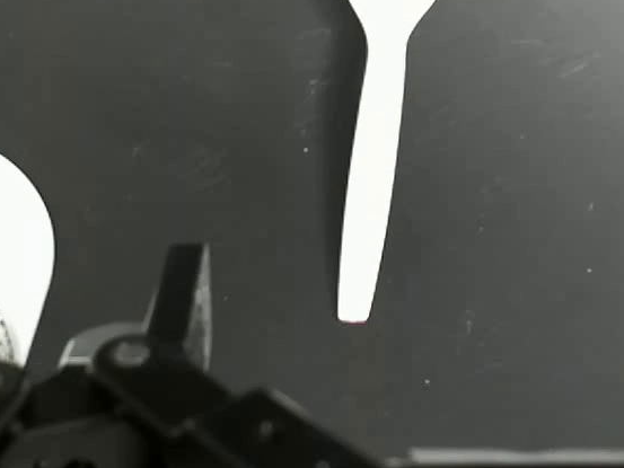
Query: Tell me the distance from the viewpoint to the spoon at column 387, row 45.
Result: The camera is separated from the spoon at column 387, row 45 by 23 centimetres.
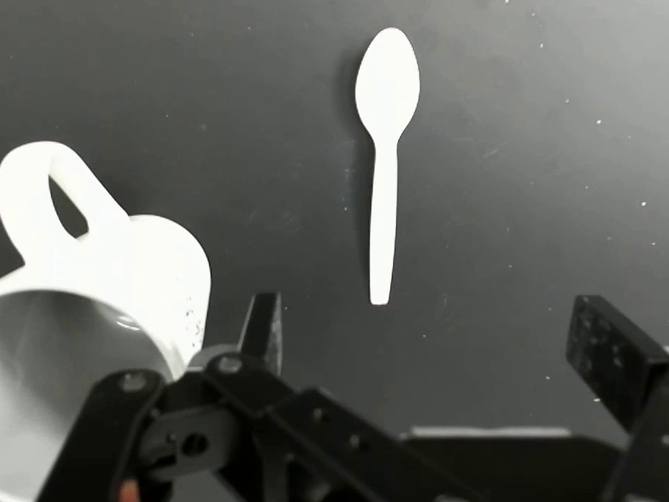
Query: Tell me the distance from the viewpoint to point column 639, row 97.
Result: The camera is separated from point column 639, row 97 by 29 centimetres.
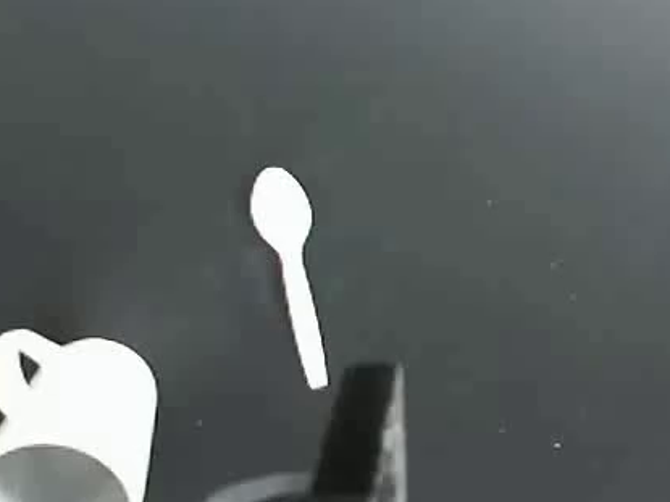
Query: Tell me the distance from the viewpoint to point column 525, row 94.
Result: The camera is separated from point column 525, row 94 by 66 centimetres.
